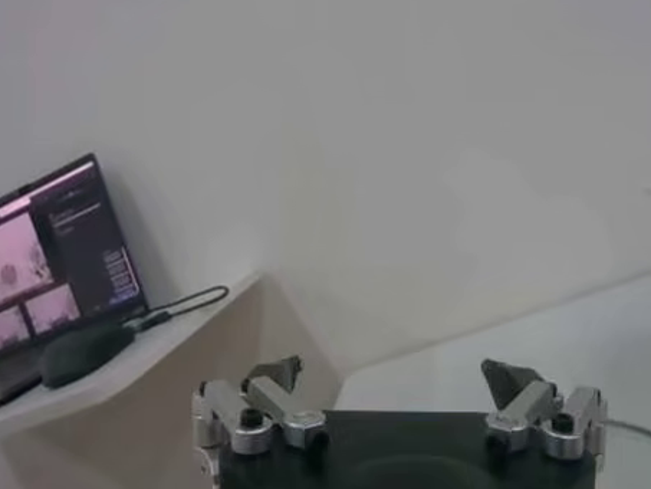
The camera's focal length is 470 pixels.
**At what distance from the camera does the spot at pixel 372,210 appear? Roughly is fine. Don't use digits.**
six hundred seventy-two millimetres

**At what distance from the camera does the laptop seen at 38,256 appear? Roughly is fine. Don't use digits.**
eight hundred one millimetres

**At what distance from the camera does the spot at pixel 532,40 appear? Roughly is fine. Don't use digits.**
five hundred sixty-nine millimetres

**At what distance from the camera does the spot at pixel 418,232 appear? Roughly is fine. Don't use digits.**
six hundred sixty-two millimetres

